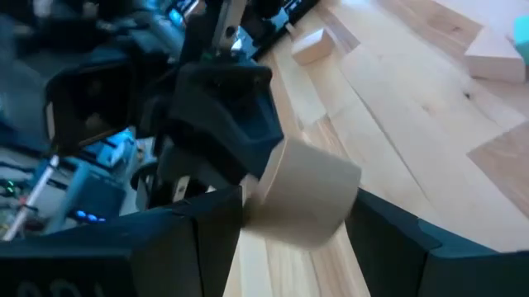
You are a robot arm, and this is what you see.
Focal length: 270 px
In the gripper's frame, what's the up/down move from the current aim to the pale wood block located at (312, 46)?
Answer:
Up: 67 mm.
Which way to the pale wood block located at (312, 46) from the tool tip, left or right?
Answer:
Right.
What's the remaining forward stroke to the pale wood block located at (312, 46)?
Answer:
354 mm.
